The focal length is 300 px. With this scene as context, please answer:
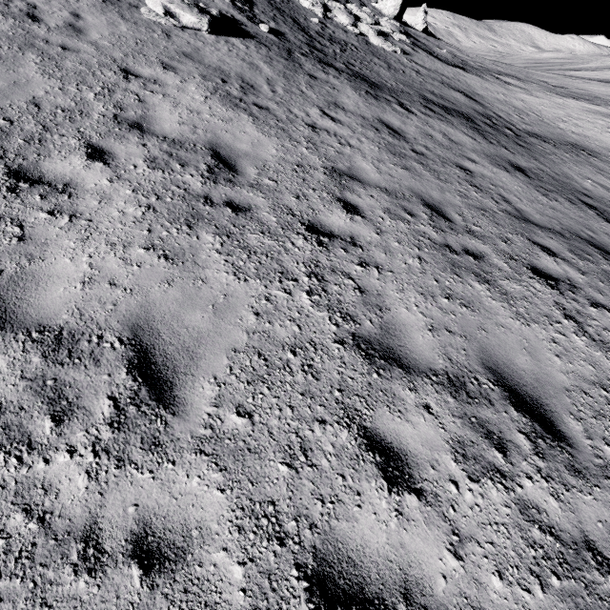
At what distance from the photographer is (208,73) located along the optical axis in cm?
775

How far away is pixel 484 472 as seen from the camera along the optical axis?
2.96 m

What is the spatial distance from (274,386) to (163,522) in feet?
4.44

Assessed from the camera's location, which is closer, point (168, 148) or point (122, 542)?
point (122, 542)

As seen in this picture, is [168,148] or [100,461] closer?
[100,461]

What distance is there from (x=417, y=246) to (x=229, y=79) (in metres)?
6.79

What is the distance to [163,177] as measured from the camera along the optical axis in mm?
4777

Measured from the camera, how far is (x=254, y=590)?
212 centimetres

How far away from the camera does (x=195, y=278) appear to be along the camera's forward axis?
3.69 meters

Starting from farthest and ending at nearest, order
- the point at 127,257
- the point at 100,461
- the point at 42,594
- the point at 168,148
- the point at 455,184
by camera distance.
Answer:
the point at 455,184 > the point at 168,148 > the point at 127,257 > the point at 100,461 > the point at 42,594

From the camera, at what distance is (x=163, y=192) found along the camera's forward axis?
456cm

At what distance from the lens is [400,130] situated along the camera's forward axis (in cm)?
903

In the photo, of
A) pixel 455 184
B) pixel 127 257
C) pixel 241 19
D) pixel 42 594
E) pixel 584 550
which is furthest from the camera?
pixel 241 19

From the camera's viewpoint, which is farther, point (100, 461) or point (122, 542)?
point (100, 461)

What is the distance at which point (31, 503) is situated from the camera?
2182mm

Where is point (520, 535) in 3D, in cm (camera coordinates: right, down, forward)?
(190, 202, 268)

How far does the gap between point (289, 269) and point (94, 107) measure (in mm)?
5029

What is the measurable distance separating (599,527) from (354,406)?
8.22 feet

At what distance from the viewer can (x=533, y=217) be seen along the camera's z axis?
7141 mm

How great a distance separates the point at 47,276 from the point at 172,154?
3025 mm

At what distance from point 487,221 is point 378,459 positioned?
568 centimetres

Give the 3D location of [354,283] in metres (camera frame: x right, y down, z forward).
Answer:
(0.68, -0.30, 4.23)

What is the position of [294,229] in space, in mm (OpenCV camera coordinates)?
(-155, -1173, 4723)
